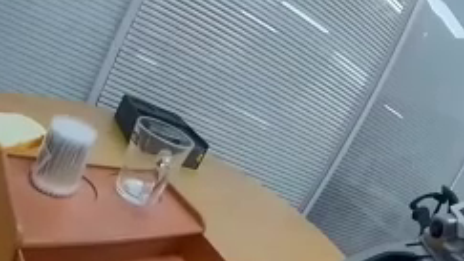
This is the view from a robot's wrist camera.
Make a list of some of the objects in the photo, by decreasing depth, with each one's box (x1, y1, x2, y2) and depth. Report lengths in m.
black box: [115, 93, 208, 170], 0.807 m
clear glass mug: [116, 116, 193, 206], 0.336 m

